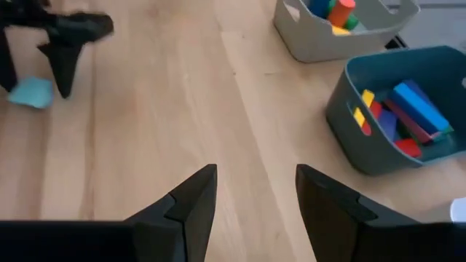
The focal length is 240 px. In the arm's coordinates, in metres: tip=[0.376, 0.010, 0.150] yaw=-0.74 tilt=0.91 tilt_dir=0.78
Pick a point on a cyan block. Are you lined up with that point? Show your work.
Cyan block: pixel (31, 94)
Where the gripper would land if it went straight down: (232, 228)
Gap right in the picture ≈ -0.234 m
Gap up in the picture ≈ 0.133 m
Picture right, in the arm's axes = (cos(yaw), sin(yaw)) = (cos(-0.74), sin(-0.74)) = (0.738, -0.674)
Picture up, in the arm's axes = (-sin(yaw), cos(yaw)) = (0.674, 0.738)
Move = gap right × picture right + gap up × picture up = -0.234 × (0.738, -0.674) + 0.133 × (0.674, 0.738) = (-0.083, 0.256) m
Goal = tip + move = (0.376, 0.010) + (-0.083, 0.256) = (0.293, 0.266) m
Distance to move = √((-0.083)² + 0.256²) = 0.269 m
Lined up (within 0.02 m)? 0.269 ≥ 0.02, so no
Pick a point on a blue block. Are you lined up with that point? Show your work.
Blue block: pixel (421, 112)
Where the gripper would land if it went straight down: (232, 228)
Gap right in the picture ≈ 0.237 m
Gap up in the picture ≈ 0.136 m
Picture right, in the arm's axes = (cos(yaw), sin(yaw)) = (cos(-0.74), sin(-0.74)) = (0.738, -0.674)
Picture up, in the arm's axes = (-sin(yaw), cos(yaw)) = (0.674, 0.738)
Move = gap right × picture right + gap up × picture up = 0.237 × (0.738, -0.674) + 0.136 × (0.674, 0.738) = (0.267, -0.059) m
Goal = tip + move = (0.376, 0.010) + (0.267, -0.059) = (0.643, -0.049) m
Distance to move = √(0.267² + (-0.059)²) = 0.273 m
Lined up (within 0.02 m)? 0.273 ≥ 0.02, so no
